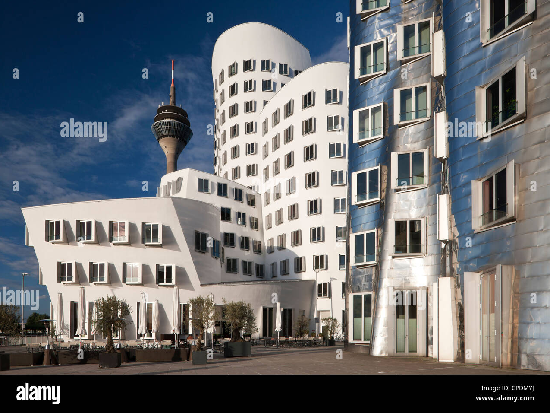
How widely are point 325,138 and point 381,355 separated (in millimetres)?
30885

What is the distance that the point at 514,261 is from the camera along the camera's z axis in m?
16.0

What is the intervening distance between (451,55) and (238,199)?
1632 inches

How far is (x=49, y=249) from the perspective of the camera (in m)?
44.8

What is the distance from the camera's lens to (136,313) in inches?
1709

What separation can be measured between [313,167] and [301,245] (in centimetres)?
793

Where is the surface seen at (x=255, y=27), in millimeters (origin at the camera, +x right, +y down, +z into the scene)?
(-2587, -23771, 70001)

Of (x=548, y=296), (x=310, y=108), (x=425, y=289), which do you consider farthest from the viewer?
(x=310, y=108)

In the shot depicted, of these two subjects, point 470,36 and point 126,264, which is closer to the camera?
point 470,36

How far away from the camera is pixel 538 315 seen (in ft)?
48.4

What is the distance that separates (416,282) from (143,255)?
26372 millimetres

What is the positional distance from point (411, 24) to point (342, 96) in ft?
85.2

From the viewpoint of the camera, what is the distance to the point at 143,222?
43.8 meters

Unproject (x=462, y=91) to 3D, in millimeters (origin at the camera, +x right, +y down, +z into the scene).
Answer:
(7106, -4337, 19888)

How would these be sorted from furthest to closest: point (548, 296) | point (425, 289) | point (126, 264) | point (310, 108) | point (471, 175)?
1. point (310, 108)
2. point (126, 264)
3. point (425, 289)
4. point (471, 175)
5. point (548, 296)

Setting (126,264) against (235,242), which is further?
(235,242)

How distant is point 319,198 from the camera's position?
51.6m

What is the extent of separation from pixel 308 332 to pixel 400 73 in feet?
87.7

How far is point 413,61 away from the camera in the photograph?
2540 cm

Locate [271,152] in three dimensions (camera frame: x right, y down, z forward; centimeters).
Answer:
(-40, -628, 6097)

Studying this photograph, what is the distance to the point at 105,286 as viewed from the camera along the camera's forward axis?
4372 cm

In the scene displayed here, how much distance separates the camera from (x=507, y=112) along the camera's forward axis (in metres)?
17.0

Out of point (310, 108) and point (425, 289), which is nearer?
point (425, 289)
